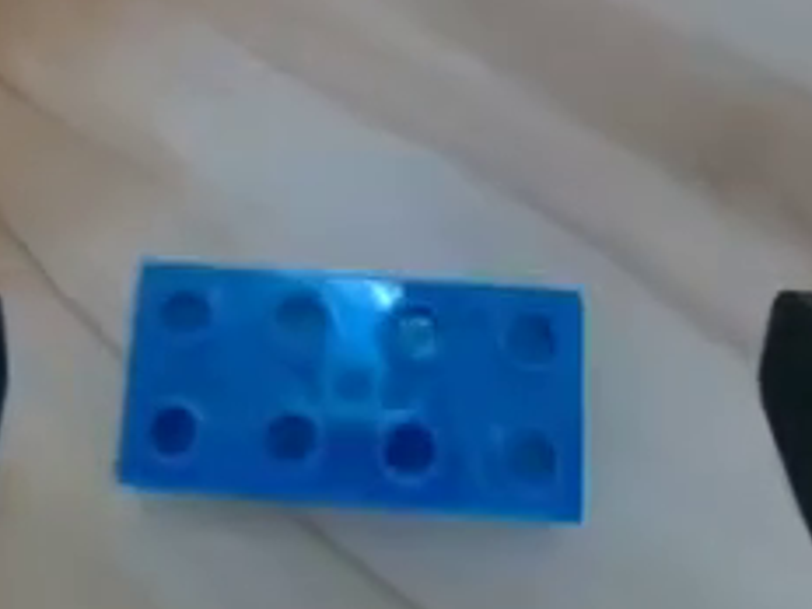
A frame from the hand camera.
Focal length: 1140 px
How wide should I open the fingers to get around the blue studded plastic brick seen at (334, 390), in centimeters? Approx. 3.1 centimeters.
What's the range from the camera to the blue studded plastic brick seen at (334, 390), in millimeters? Approx. 156 millimeters.
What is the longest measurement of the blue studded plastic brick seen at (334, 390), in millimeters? Approx. 62 millimeters.
